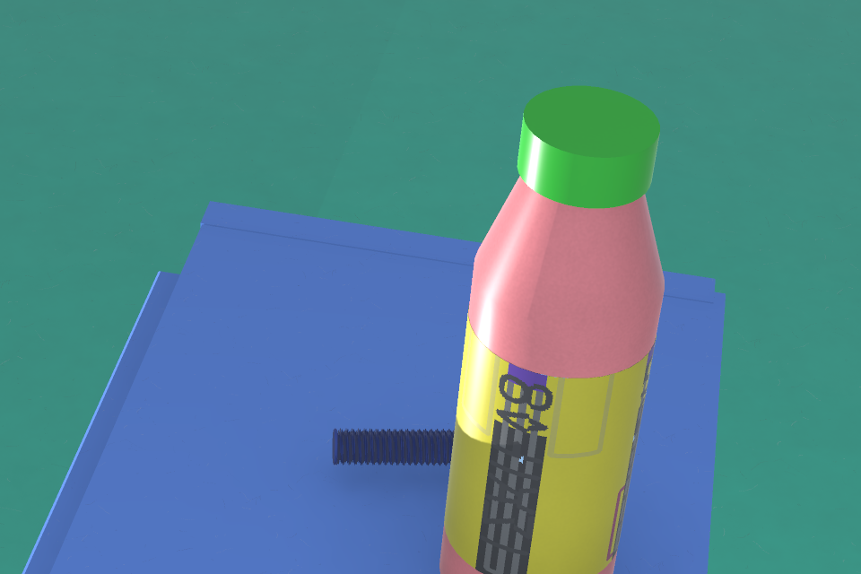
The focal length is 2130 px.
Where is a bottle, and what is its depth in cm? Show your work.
Position in the image: (558, 345)
Edges: (466, 323), (654, 347)
Size in pixels = sqrt((654 - 466)**2 + (347 - 323)**2) = 190 px
Real size ~ 4.3 cm
Distance from the camera = focal length * real size / size in pixels = 2130 * 4.3 / 190 = 48.2 cm
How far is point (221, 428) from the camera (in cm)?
57.8
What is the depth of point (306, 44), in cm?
338.3
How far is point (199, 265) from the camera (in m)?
0.64
